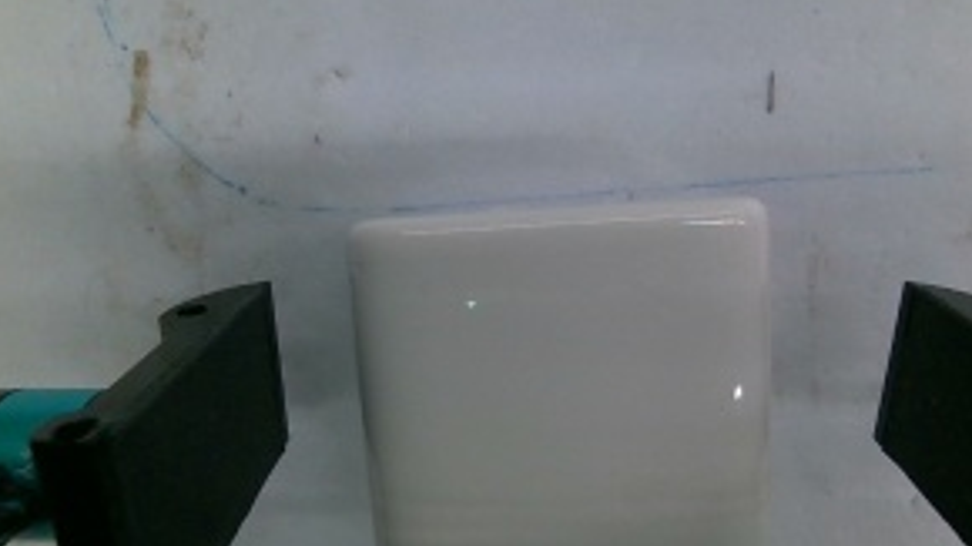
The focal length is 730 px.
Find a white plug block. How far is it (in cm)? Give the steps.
Location: (561, 326)
Edge pixels: (370, 436), (765, 412)
Size in the image = √((765 − 370)² + (436 − 412)²) = 396 px
Physical size ≈ 4.3 cm
Distance from the camera = focal length × physical size / size in the image = 730 × 4.3 / 396 = 7.9 cm
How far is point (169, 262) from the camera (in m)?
0.102
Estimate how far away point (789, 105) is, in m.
0.099
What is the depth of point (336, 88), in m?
0.098
